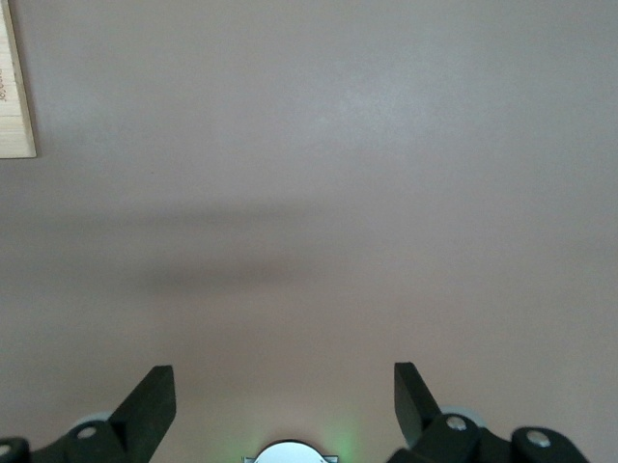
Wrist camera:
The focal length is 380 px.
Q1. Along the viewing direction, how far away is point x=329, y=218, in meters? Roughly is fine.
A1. About 0.62 meters.

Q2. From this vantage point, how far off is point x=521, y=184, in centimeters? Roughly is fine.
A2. About 60 centimeters.

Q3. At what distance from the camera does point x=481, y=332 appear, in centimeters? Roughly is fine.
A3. About 66 centimeters.

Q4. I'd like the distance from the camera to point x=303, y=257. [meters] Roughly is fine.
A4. About 0.63 meters.

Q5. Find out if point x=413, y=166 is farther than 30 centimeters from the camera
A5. Yes.

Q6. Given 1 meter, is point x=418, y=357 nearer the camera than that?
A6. Yes.

